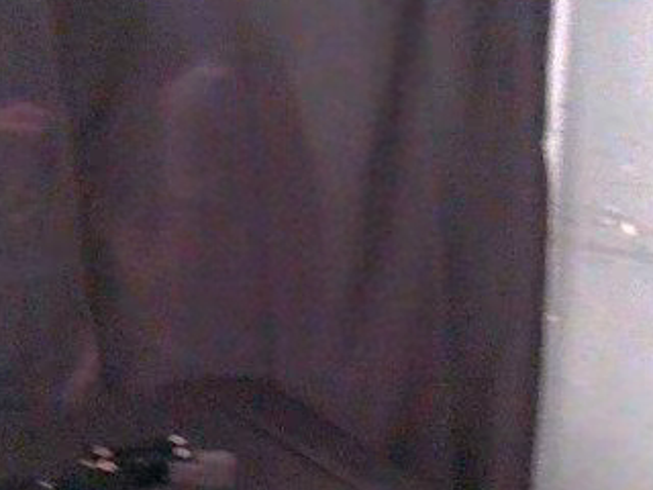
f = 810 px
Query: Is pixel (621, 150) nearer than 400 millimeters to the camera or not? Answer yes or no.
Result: No.
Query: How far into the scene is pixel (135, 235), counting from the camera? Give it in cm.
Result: Depth: 82.0 centimeters.
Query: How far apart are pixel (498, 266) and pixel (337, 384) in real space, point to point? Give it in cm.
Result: ~22.4 centimeters
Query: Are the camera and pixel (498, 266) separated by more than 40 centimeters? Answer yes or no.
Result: Yes.
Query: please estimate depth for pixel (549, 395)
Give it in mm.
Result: Its depth is about 924 millimeters.
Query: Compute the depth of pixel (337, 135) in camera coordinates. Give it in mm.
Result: Close to 862 millimeters.
